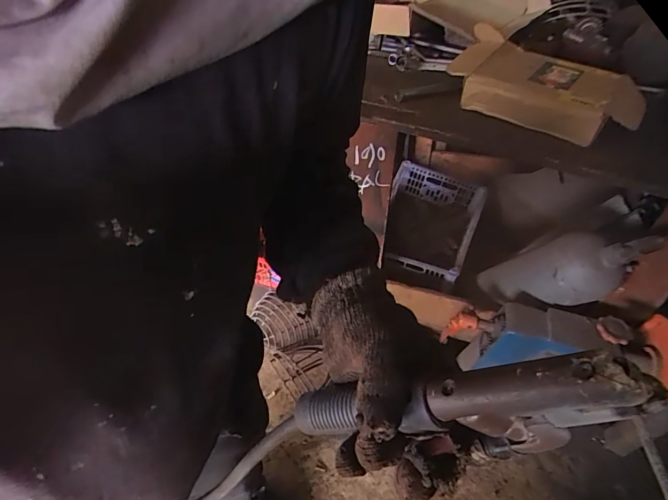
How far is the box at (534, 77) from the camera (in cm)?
85.0
